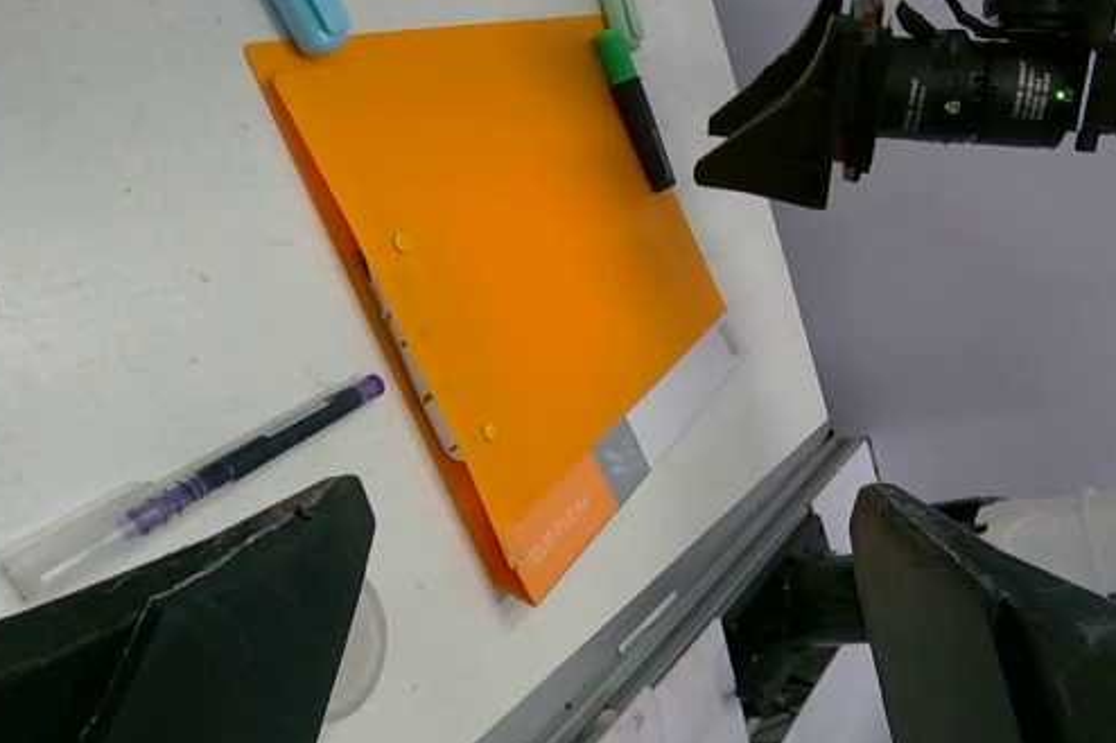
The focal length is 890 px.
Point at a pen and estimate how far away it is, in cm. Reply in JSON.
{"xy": [59, 554], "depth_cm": 23.7}
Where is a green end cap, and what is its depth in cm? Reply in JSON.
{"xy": [613, 46], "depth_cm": 55.3}
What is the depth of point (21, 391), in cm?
23.7
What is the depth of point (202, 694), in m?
0.096
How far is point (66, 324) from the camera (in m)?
0.250
